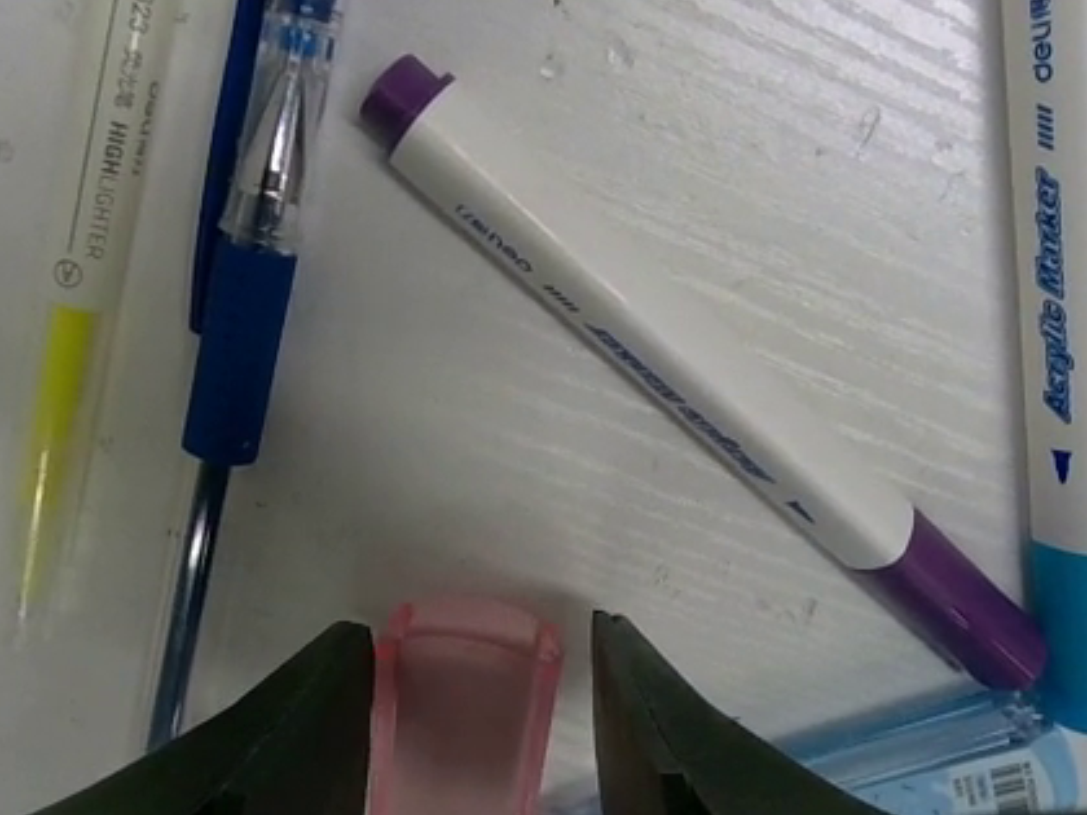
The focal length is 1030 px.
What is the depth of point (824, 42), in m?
0.13
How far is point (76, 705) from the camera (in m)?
0.16
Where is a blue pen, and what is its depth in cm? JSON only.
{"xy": [285, 32], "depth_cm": 12.2}
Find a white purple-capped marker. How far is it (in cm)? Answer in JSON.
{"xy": [451, 151], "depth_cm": 12.6}
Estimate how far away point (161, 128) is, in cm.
13.0
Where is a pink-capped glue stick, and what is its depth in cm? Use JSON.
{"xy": [464, 666], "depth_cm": 14.8}
